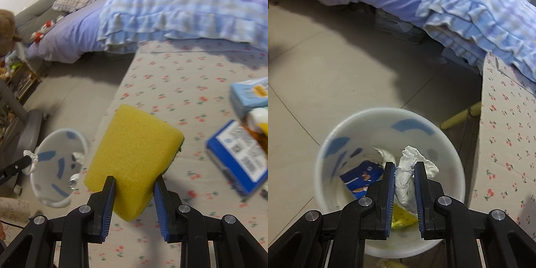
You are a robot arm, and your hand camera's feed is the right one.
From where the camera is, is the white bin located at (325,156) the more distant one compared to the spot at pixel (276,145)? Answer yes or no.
No
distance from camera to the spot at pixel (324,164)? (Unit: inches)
7.0
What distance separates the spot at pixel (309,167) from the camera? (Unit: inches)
17.6
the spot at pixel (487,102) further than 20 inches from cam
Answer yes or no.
No
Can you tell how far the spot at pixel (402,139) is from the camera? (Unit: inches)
10.9
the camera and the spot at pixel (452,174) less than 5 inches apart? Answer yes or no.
No
